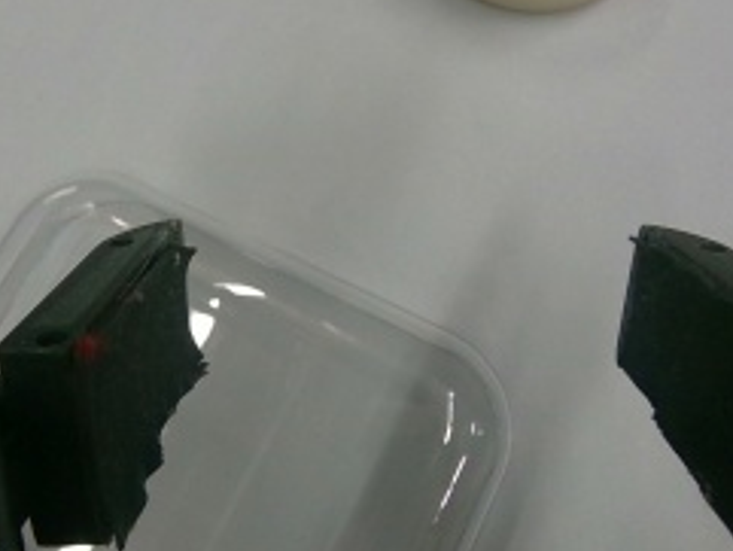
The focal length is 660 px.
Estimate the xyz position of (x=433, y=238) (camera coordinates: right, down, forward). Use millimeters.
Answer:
(17, -10, 173)

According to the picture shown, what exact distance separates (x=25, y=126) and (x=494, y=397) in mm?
156

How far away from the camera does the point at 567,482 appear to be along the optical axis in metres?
0.156

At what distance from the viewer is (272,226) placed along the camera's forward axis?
0.178 metres

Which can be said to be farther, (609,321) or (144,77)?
(144,77)

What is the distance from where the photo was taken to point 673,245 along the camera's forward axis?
3.52 inches

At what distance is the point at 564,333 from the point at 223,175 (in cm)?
10.0

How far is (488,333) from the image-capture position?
0.166 meters

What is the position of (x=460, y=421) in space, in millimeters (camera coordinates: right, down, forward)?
(22, 35, 161)

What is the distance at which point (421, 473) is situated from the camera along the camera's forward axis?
15.9 cm

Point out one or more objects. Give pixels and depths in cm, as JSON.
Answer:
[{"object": "lid", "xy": [311, 442], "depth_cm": 16.3}]

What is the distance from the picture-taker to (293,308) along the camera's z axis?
0.564 ft

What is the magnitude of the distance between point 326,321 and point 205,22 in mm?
101

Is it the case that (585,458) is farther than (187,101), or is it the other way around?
(187,101)

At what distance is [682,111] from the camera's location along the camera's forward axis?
0.576 ft

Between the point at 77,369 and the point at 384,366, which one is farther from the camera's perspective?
the point at 384,366

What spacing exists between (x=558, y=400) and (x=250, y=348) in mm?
77

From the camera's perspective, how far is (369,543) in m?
0.156
